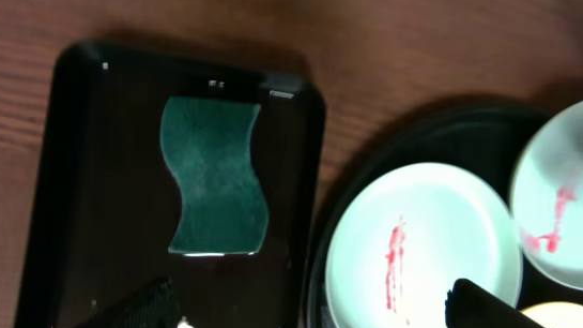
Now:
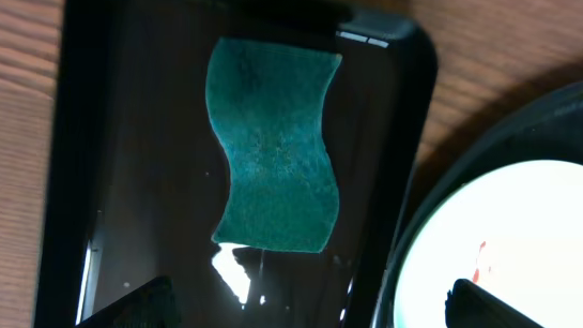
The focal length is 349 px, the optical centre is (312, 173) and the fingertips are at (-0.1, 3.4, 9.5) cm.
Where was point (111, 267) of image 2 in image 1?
[80, 287]
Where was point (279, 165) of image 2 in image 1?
[219, 187]
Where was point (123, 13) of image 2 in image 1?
[95, 83]
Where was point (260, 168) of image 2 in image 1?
[204, 190]
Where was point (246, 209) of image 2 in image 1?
[195, 223]
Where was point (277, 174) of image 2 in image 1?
[217, 194]
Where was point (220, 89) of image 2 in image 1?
[171, 133]
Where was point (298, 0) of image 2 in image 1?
[225, 69]
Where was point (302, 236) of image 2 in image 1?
[240, 240]
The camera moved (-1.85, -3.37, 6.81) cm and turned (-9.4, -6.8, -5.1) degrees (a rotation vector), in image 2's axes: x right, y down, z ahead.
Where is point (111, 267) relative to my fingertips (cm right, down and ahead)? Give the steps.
Same point in image 1: (80, 287)
Lens distortion: small
With the camera's turn undone = (80, 287) rotated by (9.4, 6.8, 5.1) degrees = (136, 204)
Disparity in y = 204 − 267 = -63 px
Pixels from centre = 204 − 173 = 31 px
Depth = (focal length × move down − pixels from centre × move ahead) / disparity = (349 × (-3.37) − 31 × 6.81) / (-63) = (-1176.13 − 211.11) / (-63) = -1387.24 / (-63) = 22.0 cm
Right of the camera ≈ -12.8 cm
Down from the camera ≈ 6.0 cm
From the fingertips = (right, down, depth) − fingertips = (-12.8, 6.0, 22.0) − (-0.1, 3.4, 9.5) = (-12.7, 2.6, 12.5) cm
Between the fingers? no
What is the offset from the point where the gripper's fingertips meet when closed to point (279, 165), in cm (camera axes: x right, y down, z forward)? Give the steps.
Same point in image 1: (219, 187)
Lens distortion: small
With the camera's turn undone = (219, 187) rotated by (9.4, 6.8, 5.1) degrees = (263, 123)
Disparity in y = 123 − 165 = -42 px
Pixels from centre = 123 − 173 = -50 px
Depth = (focal length × move down − pixels from centre × move ahead) / disparity = (349 × (-3.37) − (-50) × 6.81) / (-42) = (-1176.13 − (-340.5)) / (-42) = -835.63 / (-42) = 19.9 cm
Right of the camera = (x − centre x) × depth / focal length = (279 − 312) × 19.9 / 349 = -1.9 cm
Down from the camera = (y − centre y) × depth / focal length = (165 − 173) × 19.9 / 349 = -0.5 cm
From the fingertips = (right, down, depth) − fingertips = (-1.9, -0.5, 19.9) − (-0.1, 3.4, 9.5) = (-1.8, -3.9, 10.4) cm
Between the fingers? no
